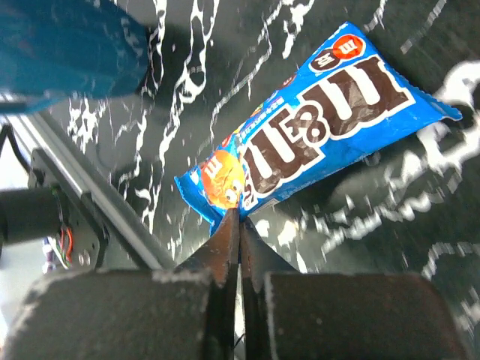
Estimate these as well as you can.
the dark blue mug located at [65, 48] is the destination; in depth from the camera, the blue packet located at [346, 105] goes farther
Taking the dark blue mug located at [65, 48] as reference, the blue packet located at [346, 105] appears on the right side in the photo.
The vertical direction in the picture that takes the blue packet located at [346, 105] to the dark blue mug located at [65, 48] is up.
